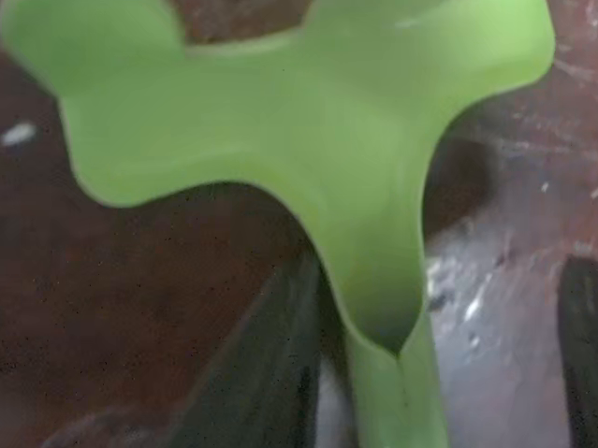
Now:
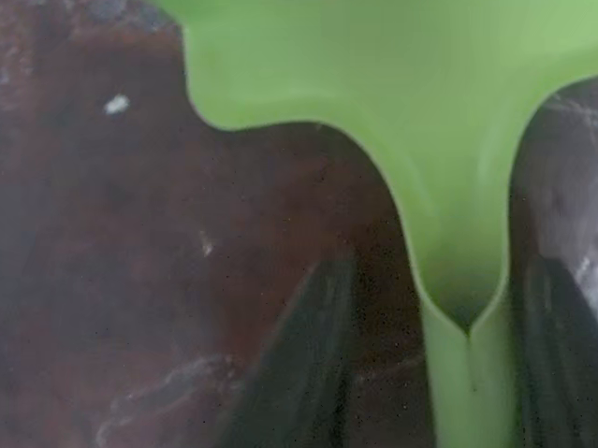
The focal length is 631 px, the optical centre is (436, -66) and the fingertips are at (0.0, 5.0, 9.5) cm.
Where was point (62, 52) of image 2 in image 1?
out of view
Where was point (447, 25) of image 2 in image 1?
[379, 67]
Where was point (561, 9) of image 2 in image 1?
[472, 39]
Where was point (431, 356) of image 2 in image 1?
[356, 378]
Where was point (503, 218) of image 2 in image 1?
[419, 247]
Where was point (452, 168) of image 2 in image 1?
[367, 205]
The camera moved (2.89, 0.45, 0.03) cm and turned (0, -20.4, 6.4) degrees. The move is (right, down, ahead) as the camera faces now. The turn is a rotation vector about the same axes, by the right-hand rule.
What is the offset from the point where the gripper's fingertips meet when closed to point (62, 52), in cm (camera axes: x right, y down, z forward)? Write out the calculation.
In image 1: out of view, so can't triangulate
Depth: about 9.5 cm
Right of the camera = (x - centre x) * depth / focal length = (62 - 436) * 9.5 / 631 = -5.6 cm
Down from the camera = (y - centre y) * depth / focal length = (52 - (-66)) * 9.5 / 631 = 1.8 cm
From the fingertips = (right, down, depth) - fingertips = (-5.6, 1.8, 9.5) - (0.0, 5.0, 9.5) = (-5.6, -3.2, 0.0) cm
If I closed now, would that point be between the fingertips? no
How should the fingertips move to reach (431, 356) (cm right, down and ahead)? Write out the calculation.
In image 1: (356, 378)
Lens distortion: small
Corrected for the turn = (356, 378) rotated by (0, 20.4, -6.4) degrees = (636, 386)
Shift in x = 636 - 431 = 205 px
Pixels from centre = 636 - 436 = 200 px
Depth = (focal length * move right - pixels from centre * move ahead) / shift = (631 * 2.89 - 200 * 0.03) / 205 = (1823.59 - 6) / 205 = 1817.59 / 205 = 8.9 cm
Right of the camera: about -0.1 cm
Down from the camera: about 5.5 cm
From the fingertips = (right, down, depth) - fingertips = (-0.1, 5.5, 8.9) - (0.0, 5.0, 9.5) = (-0.1, 0.5, -0.6) cm
If I closed now, would that point be between the fingertips? yes
